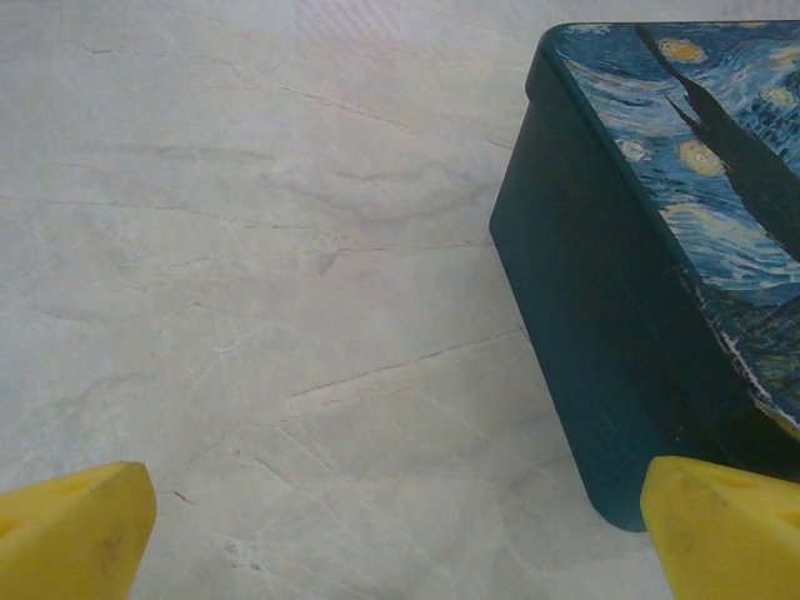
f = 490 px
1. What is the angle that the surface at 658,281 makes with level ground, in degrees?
89 degrees
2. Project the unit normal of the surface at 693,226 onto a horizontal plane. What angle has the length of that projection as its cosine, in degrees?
89 degrees
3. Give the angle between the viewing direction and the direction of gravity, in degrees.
35 degrees
